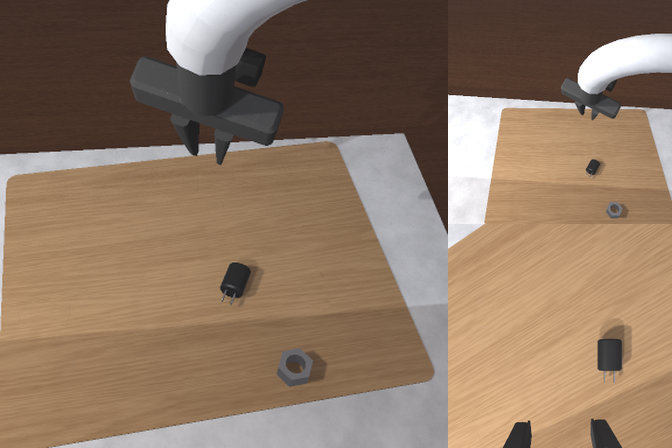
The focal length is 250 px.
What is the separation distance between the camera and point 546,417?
1.133 feet

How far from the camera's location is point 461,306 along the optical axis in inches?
14.68

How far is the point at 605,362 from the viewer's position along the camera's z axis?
314 millimetres

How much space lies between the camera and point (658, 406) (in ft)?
1.077

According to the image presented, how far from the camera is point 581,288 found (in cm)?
35.3

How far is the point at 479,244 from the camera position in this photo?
376 mm

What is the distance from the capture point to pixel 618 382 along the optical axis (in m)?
0.337

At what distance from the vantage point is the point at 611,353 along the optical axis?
314 mm

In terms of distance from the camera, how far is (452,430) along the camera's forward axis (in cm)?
36.1
